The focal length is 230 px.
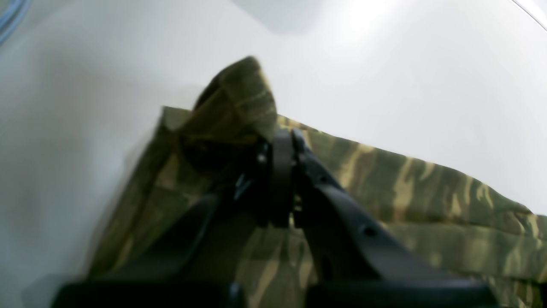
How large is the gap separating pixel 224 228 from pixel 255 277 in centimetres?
12.6

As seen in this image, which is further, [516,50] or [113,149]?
[516,50]

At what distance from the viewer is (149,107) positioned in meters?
0.21

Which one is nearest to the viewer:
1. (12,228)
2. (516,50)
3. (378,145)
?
(12,228)

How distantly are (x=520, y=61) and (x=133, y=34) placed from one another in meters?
0.53

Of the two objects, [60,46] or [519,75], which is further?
[519,75]

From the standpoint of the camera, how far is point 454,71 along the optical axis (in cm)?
31.0

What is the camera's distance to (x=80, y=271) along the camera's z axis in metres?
0.17

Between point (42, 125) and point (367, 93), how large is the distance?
0.31 meters

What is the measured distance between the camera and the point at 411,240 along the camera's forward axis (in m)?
0.21

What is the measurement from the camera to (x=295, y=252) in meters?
0.19

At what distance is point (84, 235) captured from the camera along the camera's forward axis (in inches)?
6.79

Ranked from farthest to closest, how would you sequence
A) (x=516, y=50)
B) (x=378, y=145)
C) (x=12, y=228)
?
(x=516, y=50) > (x=378, y=145) > (x=12, y=228)

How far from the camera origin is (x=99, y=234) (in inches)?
6.89

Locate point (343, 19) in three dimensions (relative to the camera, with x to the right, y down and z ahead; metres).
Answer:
(0.081, -0.169, 0.286)

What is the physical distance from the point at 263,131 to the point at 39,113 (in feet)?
0.65

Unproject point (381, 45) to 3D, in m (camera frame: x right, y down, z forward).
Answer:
(0.130, -0.140, 0.291)

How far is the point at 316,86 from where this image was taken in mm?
252

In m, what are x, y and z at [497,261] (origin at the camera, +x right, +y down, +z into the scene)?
(0.216, 0.103, 0.224)

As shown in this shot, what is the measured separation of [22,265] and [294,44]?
0.30 meters

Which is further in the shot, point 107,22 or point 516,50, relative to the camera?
point 516,50

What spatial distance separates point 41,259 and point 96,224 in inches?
1.55

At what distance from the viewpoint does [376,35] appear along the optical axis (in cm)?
29.2
